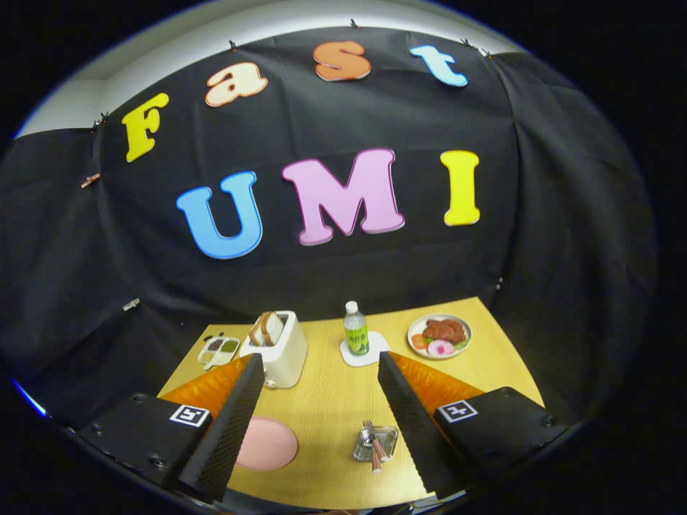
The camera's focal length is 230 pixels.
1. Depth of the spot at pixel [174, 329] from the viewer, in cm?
Somewhere near 92.8 cm.
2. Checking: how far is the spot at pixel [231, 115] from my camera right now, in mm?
Somewhere near 594 mm.
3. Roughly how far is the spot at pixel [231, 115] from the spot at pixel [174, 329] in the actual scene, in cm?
That's roughly 115.6 cm.
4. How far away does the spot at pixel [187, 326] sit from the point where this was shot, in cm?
About 96.5 cm from the camera.
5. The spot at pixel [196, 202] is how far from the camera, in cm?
Approximately 71.7 cm.
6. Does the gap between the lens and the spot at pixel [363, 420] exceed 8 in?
Yep.
